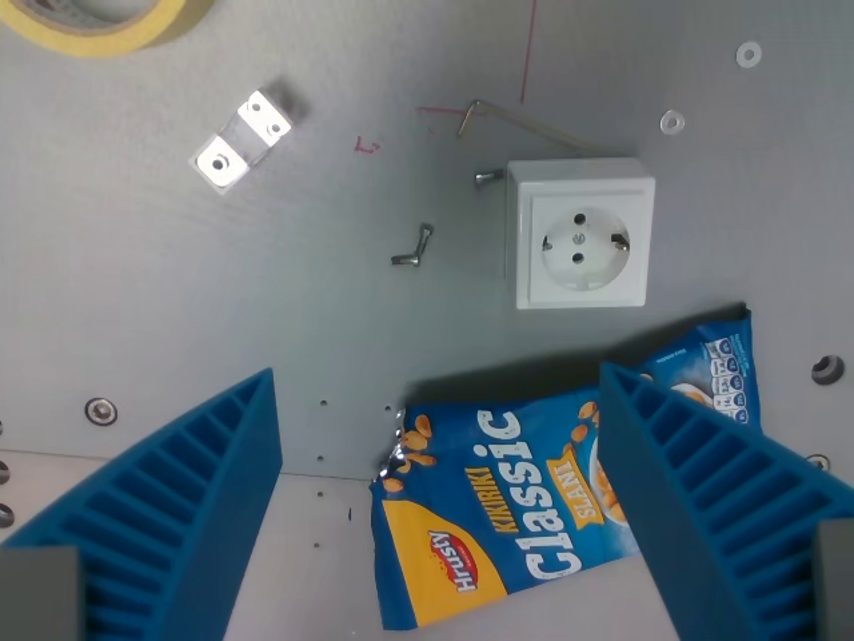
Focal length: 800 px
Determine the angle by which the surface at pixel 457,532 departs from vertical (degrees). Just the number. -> 86
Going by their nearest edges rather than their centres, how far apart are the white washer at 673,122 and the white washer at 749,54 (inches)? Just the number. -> 1.3
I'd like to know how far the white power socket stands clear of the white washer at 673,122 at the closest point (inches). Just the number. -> 0.8
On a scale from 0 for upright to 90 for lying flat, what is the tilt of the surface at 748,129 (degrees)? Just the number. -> 90
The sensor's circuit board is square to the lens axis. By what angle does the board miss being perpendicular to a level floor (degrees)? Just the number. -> 66
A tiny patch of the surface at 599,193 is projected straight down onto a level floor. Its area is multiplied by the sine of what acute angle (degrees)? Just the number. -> 84
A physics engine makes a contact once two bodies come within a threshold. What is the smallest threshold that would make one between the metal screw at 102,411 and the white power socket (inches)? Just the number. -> 9.1
